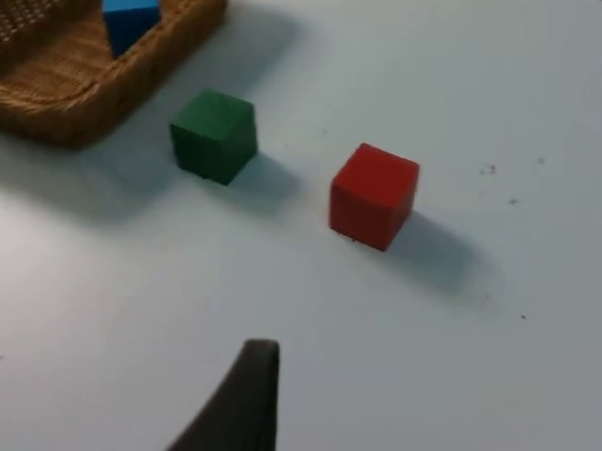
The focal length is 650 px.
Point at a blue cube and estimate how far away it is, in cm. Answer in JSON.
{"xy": [129, 1], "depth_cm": 60.2}
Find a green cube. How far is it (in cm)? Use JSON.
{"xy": [213, 130], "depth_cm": 50.6}
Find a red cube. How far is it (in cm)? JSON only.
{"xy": [374, 187], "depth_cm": 46.5}
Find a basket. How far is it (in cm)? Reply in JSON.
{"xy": [43, 80], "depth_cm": 61.8}
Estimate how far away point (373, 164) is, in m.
0.481
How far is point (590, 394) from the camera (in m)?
0.417
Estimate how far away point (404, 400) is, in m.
0.415
